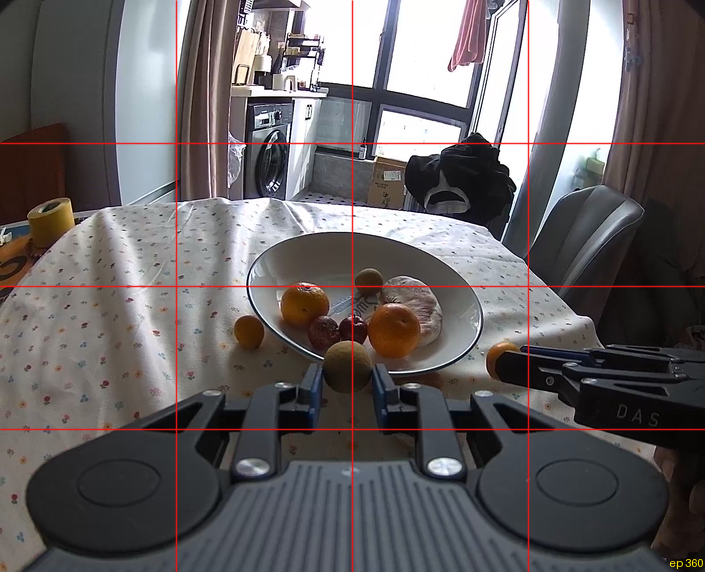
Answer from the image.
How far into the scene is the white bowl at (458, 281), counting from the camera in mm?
about 320mm

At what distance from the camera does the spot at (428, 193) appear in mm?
about 1232mm

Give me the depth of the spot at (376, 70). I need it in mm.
about 2323mm

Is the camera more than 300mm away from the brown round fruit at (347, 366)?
no

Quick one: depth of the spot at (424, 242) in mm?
about 478mm

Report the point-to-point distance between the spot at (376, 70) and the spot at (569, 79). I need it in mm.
about 1921mm

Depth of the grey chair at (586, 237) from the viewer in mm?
about 936mm

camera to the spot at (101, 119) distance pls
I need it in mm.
about 640mm

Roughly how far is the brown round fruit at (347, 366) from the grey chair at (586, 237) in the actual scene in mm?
about 1187mm

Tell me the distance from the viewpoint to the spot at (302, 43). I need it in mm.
about 2190mm

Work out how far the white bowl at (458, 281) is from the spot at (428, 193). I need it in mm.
about 1010mm

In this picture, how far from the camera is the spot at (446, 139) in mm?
about 2565mm

